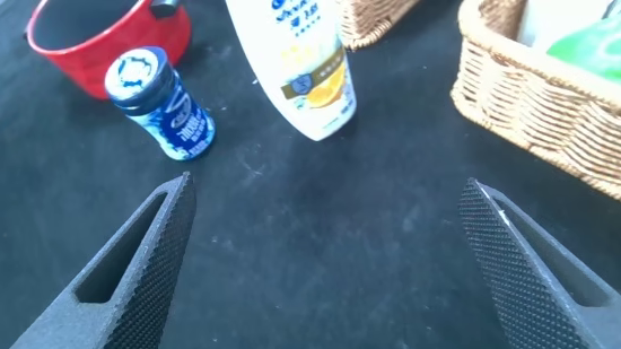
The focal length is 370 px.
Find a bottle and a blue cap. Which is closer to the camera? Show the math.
Bottle: at (286, 28), depth ≈ 19.6 cm
Blue cap: at (140, 77), depth ≈ 24.8 cm
Compare the depths: 19.6 < 24.8
Closer to the camera: bottle
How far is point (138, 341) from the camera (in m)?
0.084
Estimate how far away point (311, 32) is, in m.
0.205
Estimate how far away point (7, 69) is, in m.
0.468
